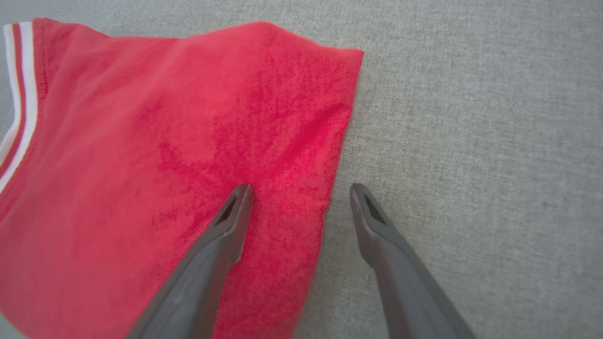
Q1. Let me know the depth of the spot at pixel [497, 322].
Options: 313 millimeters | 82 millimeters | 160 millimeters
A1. 82 millimeters

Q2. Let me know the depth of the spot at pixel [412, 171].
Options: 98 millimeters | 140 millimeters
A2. 98 millimeters

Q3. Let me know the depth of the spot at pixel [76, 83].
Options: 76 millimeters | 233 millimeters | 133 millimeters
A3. 133 millimeters

